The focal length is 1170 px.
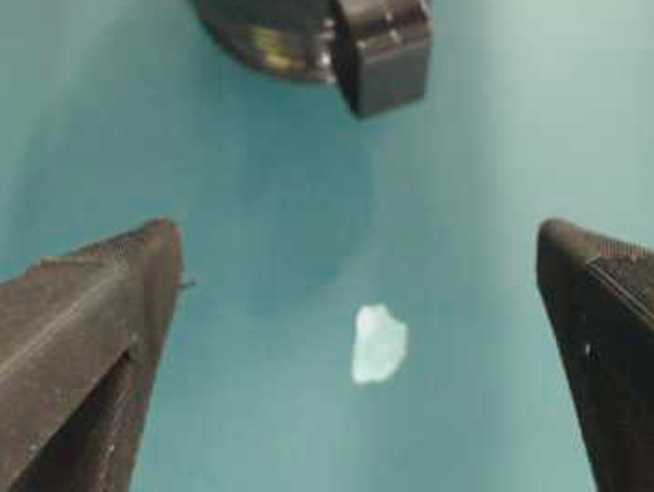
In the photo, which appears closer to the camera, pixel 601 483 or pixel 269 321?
pixel 601 483

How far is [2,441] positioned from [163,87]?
0.675 feet

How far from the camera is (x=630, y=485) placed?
0.132m

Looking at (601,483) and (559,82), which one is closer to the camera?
(601,483)

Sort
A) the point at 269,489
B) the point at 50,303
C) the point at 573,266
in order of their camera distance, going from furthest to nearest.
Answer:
the point at 269,489
the point at 573,266
the point at 50,303

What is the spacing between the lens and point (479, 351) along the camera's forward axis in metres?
0.273

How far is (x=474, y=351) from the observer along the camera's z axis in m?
0.273

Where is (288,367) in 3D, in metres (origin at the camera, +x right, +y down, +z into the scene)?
(-0.009, 0.028, 0.273)

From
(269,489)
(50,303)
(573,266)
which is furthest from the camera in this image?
(269,489)

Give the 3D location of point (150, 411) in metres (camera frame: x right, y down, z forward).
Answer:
(-0.040, 0.038, 0.271)

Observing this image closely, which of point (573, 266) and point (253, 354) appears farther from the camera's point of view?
point (253, 354)

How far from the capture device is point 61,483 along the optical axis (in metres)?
0.133

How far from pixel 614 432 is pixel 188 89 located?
18.4 cm

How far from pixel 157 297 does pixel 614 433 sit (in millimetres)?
60

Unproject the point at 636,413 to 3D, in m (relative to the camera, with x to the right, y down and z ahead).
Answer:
(0.037, 0.020, 0.139)

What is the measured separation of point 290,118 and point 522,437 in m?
0.096

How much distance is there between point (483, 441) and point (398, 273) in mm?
44

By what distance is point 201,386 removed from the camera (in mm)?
272

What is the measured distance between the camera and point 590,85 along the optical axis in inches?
11.62

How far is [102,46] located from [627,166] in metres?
0.137

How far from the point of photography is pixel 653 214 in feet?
0.930

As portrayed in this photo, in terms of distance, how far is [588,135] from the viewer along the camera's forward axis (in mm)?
291

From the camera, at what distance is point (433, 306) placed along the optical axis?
277 millimetres
